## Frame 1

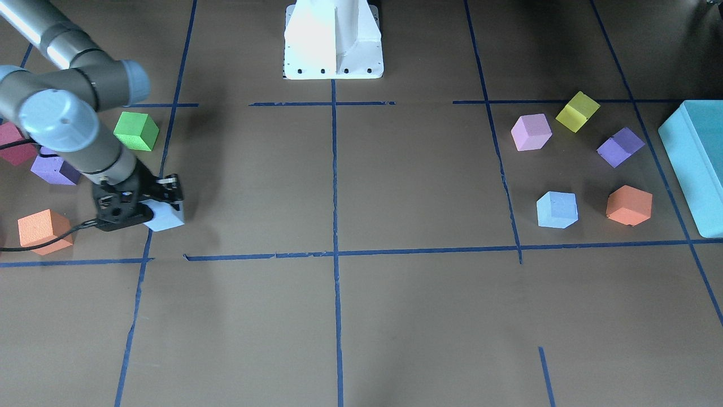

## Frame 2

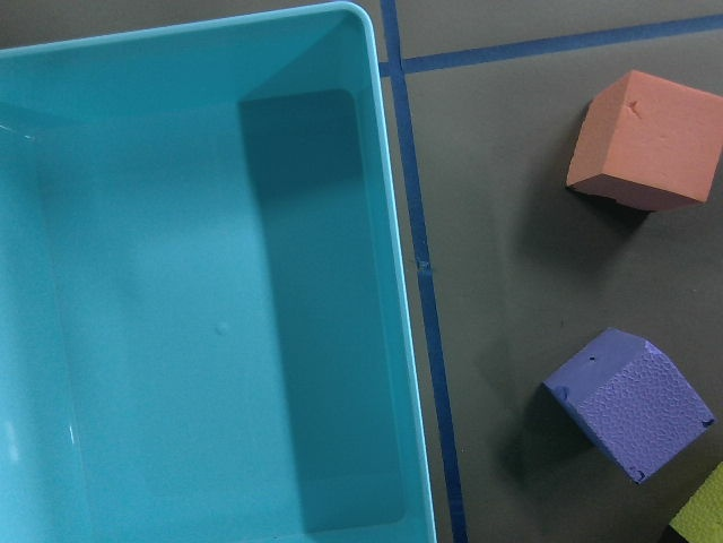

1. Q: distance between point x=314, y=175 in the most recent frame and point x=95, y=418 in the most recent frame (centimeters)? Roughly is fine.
About 23 cm, straight-line.
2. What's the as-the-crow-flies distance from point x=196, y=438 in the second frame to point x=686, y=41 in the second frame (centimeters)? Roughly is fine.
The distance is about 43 cm.
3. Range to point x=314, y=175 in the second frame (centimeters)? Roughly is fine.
Point x=314, y=175 in the second frame sits about 36 cm away.
